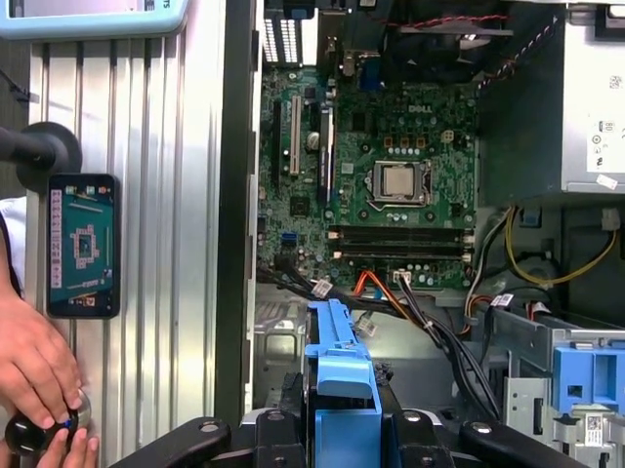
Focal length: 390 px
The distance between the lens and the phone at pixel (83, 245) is 43.6 centimeters.
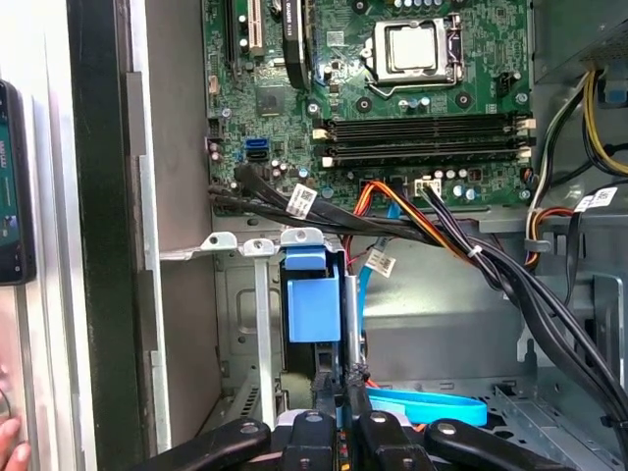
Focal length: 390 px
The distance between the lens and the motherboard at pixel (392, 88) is 29.1 centimeters.
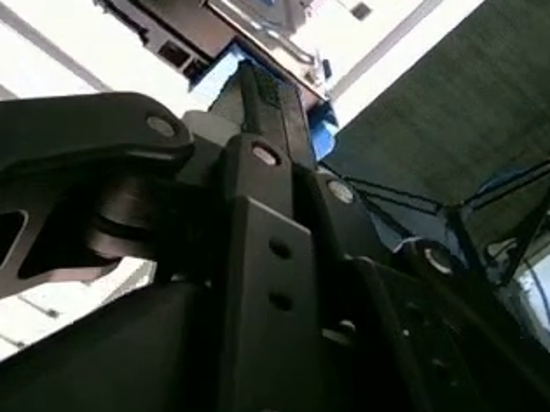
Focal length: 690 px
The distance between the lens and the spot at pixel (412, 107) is 127.8 centimeters.
